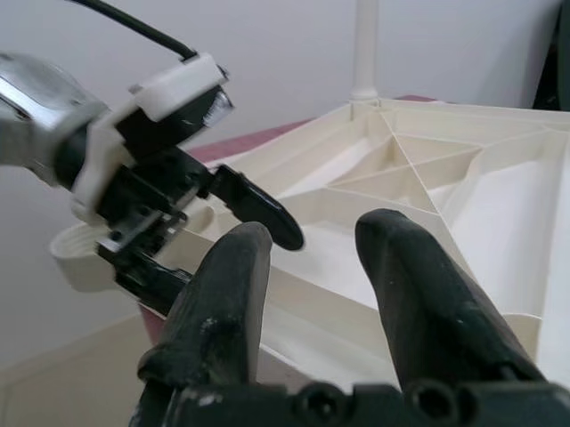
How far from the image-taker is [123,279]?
0.546ft

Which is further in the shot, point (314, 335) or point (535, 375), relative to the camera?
point (314, 335)

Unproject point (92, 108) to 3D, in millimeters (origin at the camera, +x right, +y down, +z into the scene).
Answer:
(-102, -53, 190)

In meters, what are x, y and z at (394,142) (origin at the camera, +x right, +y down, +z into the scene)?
(0.107, -0.065, 0.353)

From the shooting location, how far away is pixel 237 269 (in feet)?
0.23

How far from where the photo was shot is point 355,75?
0.46 metres

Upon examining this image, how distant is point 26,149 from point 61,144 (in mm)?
22

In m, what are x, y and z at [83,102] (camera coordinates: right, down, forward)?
(-0.107, -0.056, 0.190)

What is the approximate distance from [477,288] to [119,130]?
0.14 metres

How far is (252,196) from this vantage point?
0.734 feet

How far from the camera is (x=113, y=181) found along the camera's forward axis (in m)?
0.17

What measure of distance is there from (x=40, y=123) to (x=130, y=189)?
5.6 cm

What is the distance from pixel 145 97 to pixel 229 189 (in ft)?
0.34

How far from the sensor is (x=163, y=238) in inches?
7.18

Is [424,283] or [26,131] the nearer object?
[424,283]

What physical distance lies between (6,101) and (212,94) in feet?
0.38

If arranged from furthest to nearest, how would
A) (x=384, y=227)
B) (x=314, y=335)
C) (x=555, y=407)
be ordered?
(x=314, y=335) > (x=384, y=227) > (x=555, y=407)

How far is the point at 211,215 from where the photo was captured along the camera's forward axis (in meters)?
0.26

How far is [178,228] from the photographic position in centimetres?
19.5

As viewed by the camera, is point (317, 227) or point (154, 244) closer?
point (154, 244)

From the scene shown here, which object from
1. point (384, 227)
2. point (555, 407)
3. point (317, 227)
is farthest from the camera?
point (317, 227)

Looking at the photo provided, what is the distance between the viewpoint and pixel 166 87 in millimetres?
126

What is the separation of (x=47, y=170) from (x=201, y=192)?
0.08 metres
